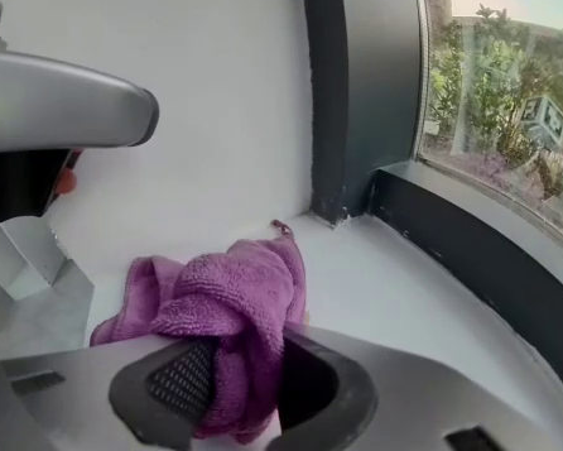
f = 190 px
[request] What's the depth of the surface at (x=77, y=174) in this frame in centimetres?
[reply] 9.0
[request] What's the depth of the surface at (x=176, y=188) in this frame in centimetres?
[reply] 13.8
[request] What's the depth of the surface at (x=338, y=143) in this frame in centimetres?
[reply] 15.2
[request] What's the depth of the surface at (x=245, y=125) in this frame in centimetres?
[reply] 14.3
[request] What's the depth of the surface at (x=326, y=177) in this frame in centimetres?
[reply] 18.2
